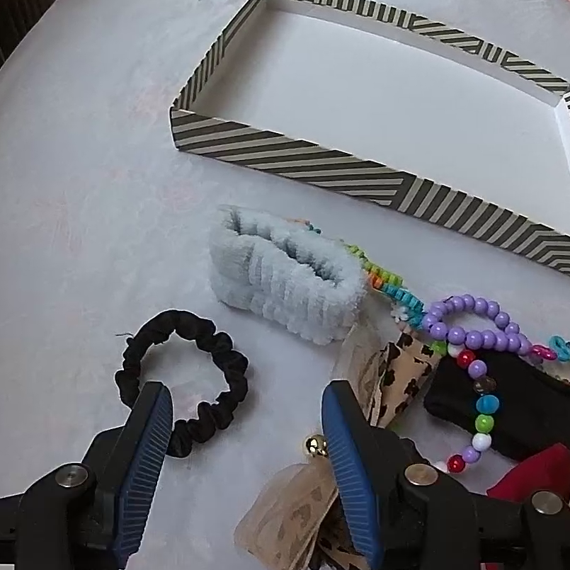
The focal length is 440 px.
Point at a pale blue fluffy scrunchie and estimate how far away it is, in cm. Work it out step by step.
Pixel: (277, 270)
Opposite edges: (209, 241), (358, 305)
Size in the image = √((358 − 209)² + (305 − 241)²) = 162 px
Actual size ≈ 7.4 cm
Depth = focal length × actual size ÷ size in the image = 440 × 7.4 ÷ 162 = 20.1 cm
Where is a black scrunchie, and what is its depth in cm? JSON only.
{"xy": [214, 417], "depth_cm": 19.4}
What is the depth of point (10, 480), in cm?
17.9
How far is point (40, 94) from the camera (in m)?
0.305
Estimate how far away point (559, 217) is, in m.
0.277
